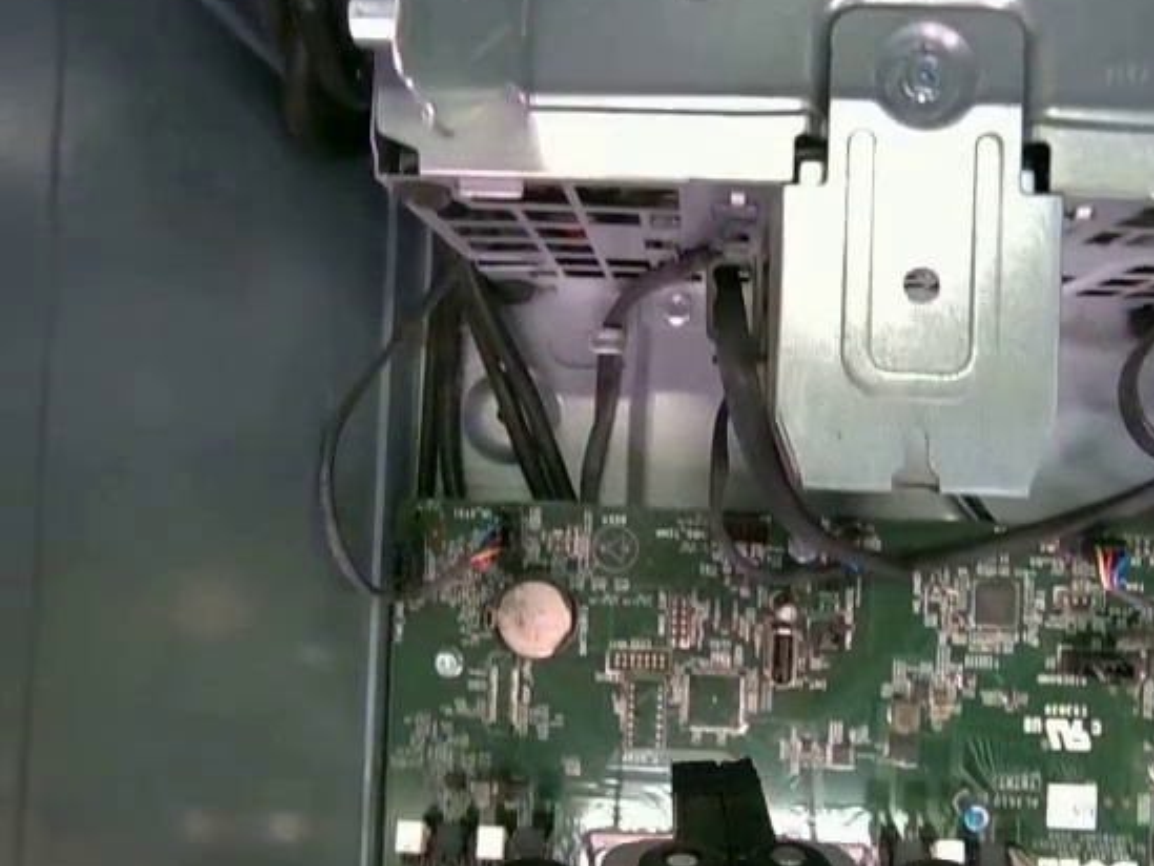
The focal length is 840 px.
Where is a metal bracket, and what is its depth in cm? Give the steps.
Position in the image: (913, 366)
Edge pixels: (782, 236), (1057, 244)
Apparent size = sqrt((1057 - 782)^2 + (244 - 236)^2) = 275 px
Physical size: about 4.7 cm
Distance from the camera = focal length * physical size / apparent size = 840 * 4.7 / 275 = 14.4 cm
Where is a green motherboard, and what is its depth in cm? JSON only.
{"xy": [993, 713], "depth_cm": 22.2}
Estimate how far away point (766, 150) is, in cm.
14.5
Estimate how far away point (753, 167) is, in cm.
14.6
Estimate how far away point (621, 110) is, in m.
0.146
